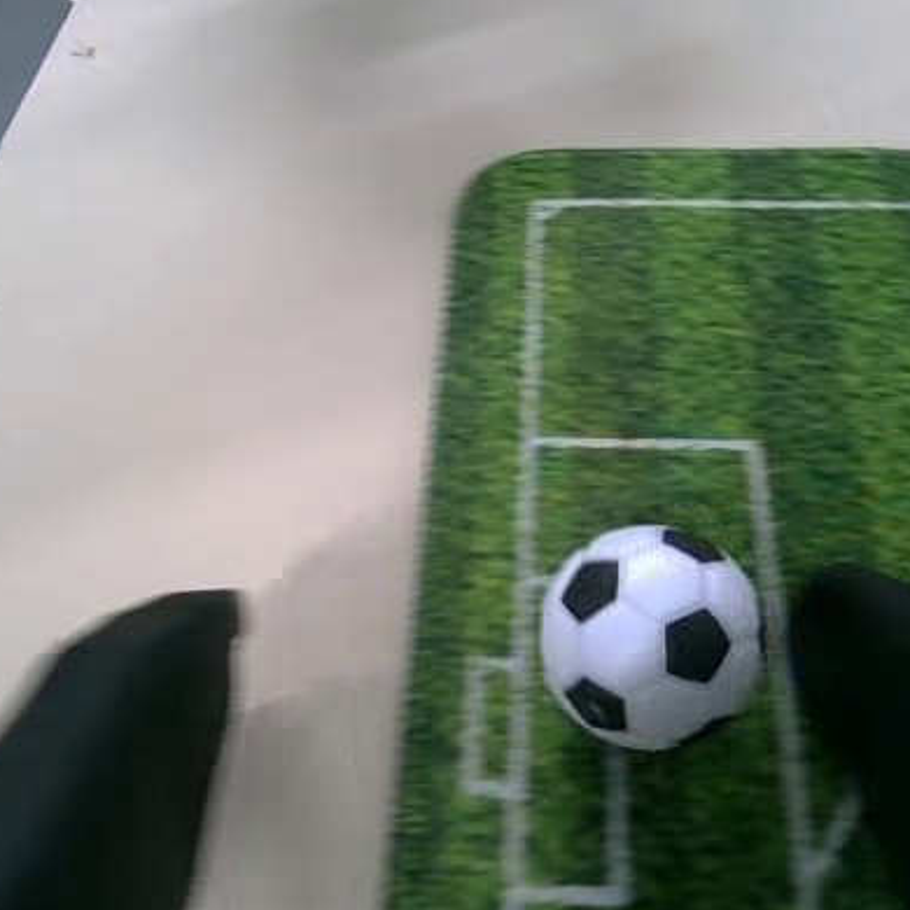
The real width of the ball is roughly 0.8 in.
